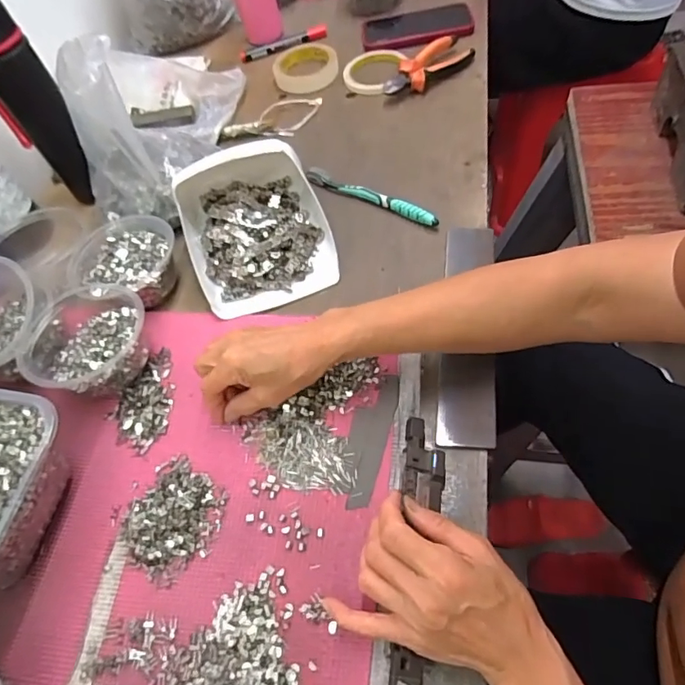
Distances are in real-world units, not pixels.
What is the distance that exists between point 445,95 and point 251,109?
0.30 m

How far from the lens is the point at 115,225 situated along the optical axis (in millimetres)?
578

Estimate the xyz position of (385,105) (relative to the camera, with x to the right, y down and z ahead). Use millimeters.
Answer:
(59, -325, 690)

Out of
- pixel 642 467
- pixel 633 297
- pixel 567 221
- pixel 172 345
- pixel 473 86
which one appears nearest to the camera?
pixel 633 297

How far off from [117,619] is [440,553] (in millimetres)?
258

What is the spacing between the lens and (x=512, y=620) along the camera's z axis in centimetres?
31.3

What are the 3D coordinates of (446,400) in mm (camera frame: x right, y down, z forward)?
(94, 52, 454)

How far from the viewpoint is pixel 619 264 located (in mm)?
353

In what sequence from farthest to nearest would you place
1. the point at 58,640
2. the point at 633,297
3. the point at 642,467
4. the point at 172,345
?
the point at 642,467 > the point at 172,345 > the point at 58,640 > the point at 633,297

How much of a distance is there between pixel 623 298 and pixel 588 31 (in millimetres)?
896

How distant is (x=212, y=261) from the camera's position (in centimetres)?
55.4

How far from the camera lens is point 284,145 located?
1.787ft

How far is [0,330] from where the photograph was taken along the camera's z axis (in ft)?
1.67

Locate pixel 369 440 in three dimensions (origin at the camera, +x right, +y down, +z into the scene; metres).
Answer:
(0.023, 0.084, 0.434)

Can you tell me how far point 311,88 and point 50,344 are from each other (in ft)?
1.68

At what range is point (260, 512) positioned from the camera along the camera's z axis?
41.3cm

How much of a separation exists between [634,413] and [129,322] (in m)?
0.57

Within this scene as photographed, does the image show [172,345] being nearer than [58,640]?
No

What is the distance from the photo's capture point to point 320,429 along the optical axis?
44.3cm

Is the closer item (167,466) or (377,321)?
(377,321)

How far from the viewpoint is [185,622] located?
0.38 meters

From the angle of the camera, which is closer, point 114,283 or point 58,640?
point 58,640

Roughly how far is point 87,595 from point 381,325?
32.1cm
